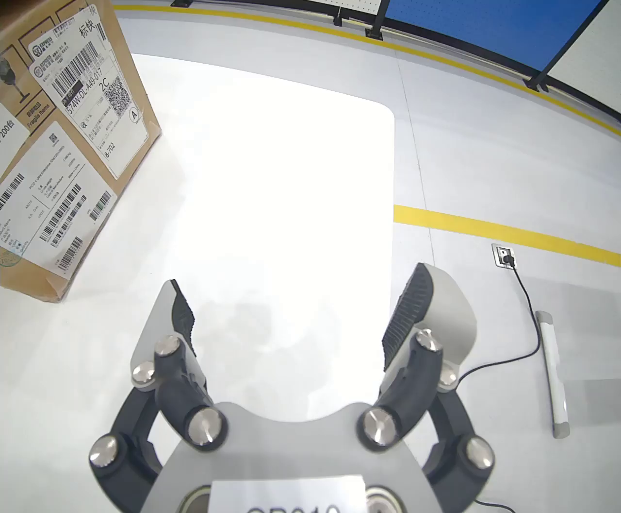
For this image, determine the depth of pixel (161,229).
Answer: Looks like 24.8cm.
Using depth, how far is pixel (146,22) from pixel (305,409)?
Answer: Just about 239.8cm.
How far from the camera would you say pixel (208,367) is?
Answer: Close to 20.7cm.
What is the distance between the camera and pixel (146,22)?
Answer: The depth is 145.5cm.
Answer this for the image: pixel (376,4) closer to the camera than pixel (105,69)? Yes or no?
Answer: no
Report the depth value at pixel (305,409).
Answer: About 20.2cm.
